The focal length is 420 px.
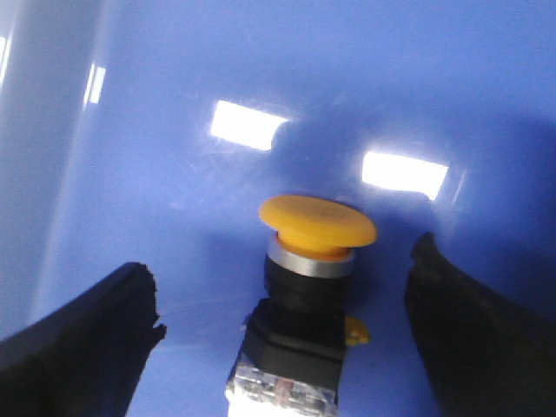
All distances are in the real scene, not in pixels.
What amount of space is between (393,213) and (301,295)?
0.159 feet

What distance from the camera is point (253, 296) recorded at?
0.550 feet

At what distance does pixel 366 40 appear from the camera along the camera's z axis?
0.155 m

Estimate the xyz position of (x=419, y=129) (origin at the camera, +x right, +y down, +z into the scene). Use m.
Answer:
(0.051, -0.022, 0.155)

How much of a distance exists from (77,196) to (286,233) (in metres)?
0.090

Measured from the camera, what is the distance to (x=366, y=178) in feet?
0.520

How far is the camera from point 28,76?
0.473ft

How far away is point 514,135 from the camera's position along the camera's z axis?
151 millimetres

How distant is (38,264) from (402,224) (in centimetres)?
14.3

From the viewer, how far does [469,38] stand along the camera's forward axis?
0.493 ft

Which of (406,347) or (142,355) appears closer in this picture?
(142,355)

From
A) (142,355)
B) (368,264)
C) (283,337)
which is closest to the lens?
(142,355)

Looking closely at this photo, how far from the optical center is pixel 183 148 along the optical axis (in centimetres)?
16.6

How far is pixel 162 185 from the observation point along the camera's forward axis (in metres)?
0.168

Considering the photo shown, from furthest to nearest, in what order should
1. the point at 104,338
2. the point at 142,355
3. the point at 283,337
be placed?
1. the point at 283,337
2. the point at 142,355
3. the point at 104,338

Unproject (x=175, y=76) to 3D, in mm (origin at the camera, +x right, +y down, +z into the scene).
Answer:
(-39, -43, 164)

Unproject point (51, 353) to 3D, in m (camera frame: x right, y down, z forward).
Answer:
(-0.037, 0.027, 0.070)

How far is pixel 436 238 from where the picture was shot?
15.7 cm

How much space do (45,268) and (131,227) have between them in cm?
3.9

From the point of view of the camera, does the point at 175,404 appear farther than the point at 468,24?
Yes

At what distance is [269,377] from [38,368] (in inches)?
3.49

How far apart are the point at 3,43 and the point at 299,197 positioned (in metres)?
0.110

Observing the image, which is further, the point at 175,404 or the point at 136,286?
the point at 175,404
